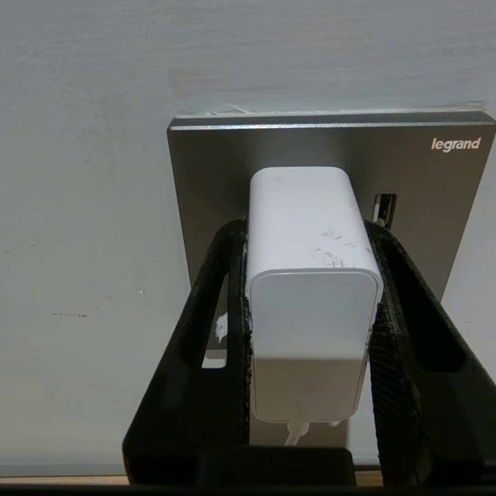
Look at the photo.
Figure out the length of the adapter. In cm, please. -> 7.2cm
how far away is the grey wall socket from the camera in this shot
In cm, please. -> 13.7cm
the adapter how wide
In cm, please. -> 2.9cm
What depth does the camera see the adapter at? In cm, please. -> 9.8cm
